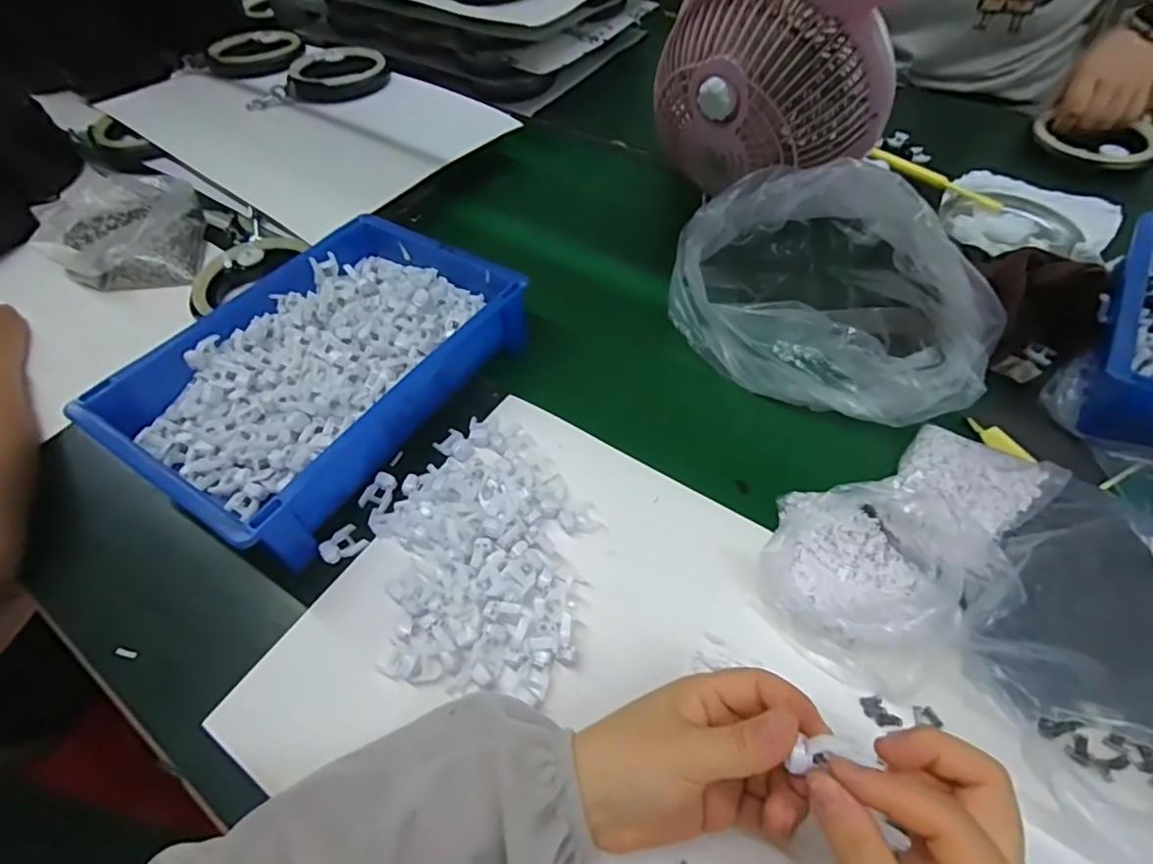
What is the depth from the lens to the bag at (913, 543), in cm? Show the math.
Edges: (943, 428), (849, 682)
True size across the line of sight ≈ 17.8 cm
Apparent size = √((943 − 849)² + (682 − 428)²) = 271 px
Focal length ≈ 580 px
Depth = focal length × true size / apparent size = 580 × 17.8 / 271 = 38.1 cm
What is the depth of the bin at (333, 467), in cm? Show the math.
Edges: (446, 245), (183, 511)
True size across the line of sight ≈ 30.8 cm
Apparent size = √((446 − 183)² + (511 − 245)²) = 374 px
Depth = focal length × true size / apparent size = 580 × 30.8 / 374 = 47.8 cm
